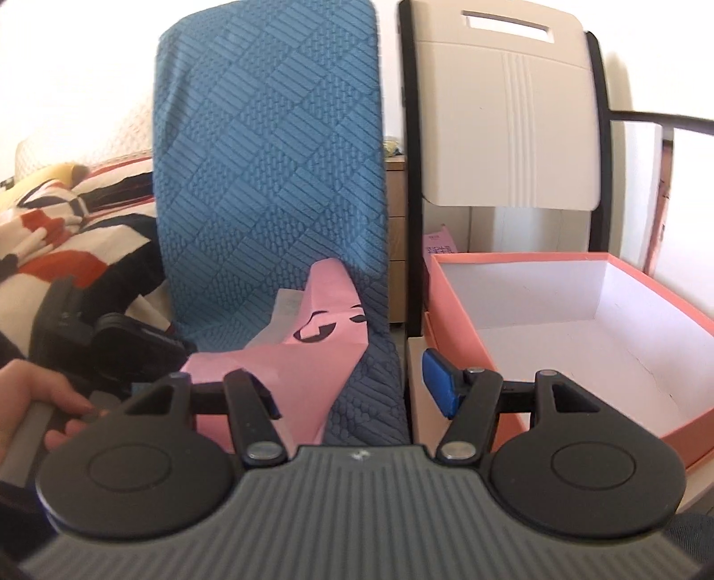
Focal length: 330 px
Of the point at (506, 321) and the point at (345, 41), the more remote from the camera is the point at (506, 321).
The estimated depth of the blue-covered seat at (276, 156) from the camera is 16.5 inches.
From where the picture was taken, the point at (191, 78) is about 14.9 inches away.
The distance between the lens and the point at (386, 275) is 17.5 inches.
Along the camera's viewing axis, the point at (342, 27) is 14.1 inches out.
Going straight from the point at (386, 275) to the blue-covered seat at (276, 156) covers 8.7 inches.
